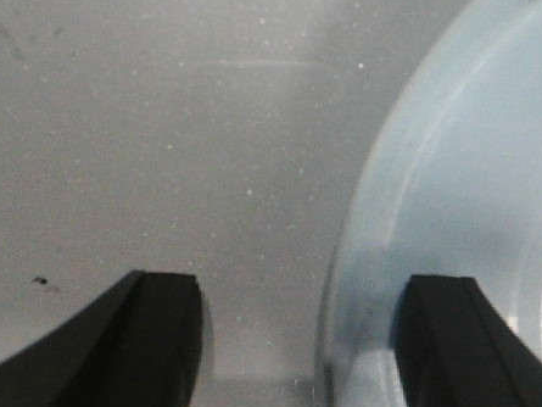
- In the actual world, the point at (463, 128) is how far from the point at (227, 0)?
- ~56 millimeters.
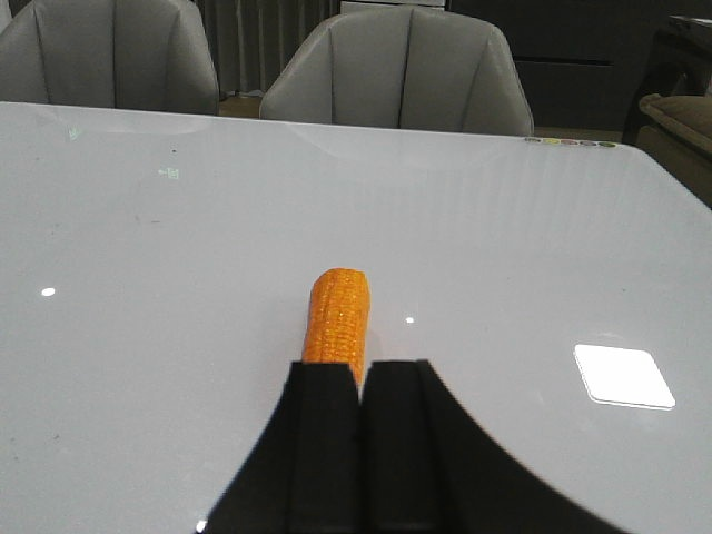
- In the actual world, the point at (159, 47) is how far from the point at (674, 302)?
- ~1055 millimeters.
